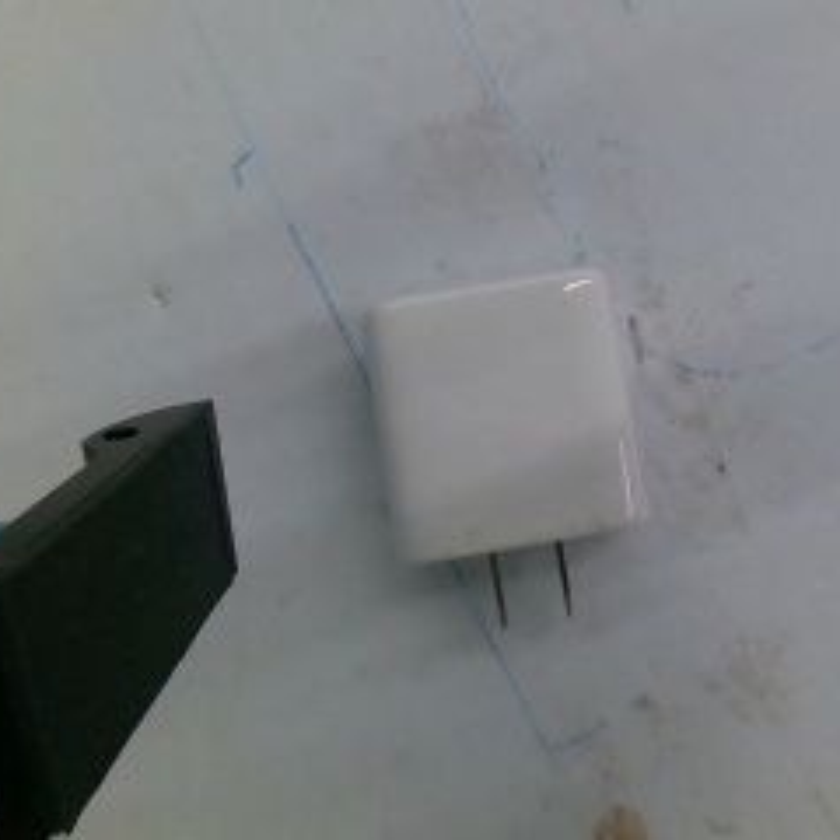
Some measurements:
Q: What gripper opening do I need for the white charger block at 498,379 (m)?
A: 0.046 metres.
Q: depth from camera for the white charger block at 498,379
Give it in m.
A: 0.143 metres.
